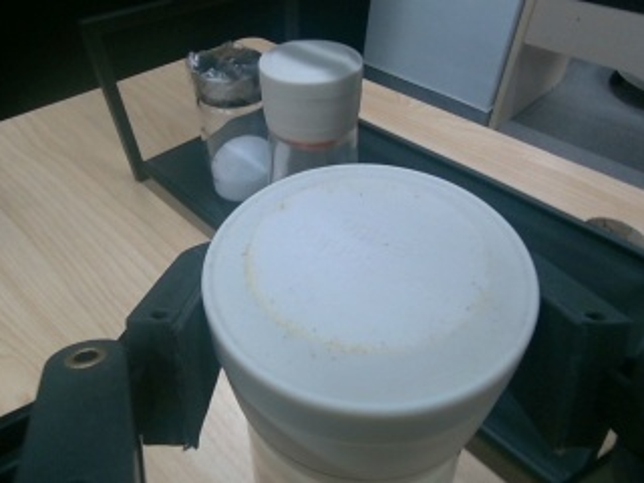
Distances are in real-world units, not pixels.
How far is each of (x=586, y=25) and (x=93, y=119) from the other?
141.0cm

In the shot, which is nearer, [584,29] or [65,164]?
[65,164]

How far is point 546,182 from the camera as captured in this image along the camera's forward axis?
43.0 cm

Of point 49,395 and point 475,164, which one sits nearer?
point 49,395

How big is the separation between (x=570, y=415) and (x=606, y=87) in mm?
2339

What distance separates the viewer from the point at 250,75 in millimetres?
305

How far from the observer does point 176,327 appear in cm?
6.7

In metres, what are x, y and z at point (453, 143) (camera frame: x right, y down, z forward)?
(0.142, -0.105, 0.474)

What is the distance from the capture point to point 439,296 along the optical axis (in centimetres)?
6.4

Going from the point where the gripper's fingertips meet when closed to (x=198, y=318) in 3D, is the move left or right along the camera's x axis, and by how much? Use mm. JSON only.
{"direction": "left", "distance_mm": 29}

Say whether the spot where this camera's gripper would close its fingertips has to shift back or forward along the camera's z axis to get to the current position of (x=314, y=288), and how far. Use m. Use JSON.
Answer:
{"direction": "back", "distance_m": 0.047}

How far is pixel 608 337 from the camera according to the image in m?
0.07

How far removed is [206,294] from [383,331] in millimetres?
27

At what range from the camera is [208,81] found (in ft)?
1.01

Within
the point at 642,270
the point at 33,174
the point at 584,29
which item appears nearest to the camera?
the point at 642,270

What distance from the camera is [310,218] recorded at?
0.248ft

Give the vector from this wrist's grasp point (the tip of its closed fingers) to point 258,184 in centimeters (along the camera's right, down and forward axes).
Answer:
(-6.0, -5.6, 25.0)

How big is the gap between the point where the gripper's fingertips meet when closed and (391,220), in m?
0.04

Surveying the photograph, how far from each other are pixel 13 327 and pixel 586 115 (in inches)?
79.53

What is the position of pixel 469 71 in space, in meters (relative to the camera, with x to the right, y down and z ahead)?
(0.543, -0.625, 1.614)

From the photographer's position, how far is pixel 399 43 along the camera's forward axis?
173.3 cm

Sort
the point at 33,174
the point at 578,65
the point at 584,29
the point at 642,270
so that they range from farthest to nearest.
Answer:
the point at 578,65
the point at 584,29
the point at 33,174
the point at 642,270

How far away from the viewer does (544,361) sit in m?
0.08

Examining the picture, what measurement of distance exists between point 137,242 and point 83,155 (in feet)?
0.51

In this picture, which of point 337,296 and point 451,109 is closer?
point 337,296

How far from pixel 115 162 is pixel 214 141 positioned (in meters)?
0.17

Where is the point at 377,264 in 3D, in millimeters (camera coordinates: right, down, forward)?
(9, 4, 68)
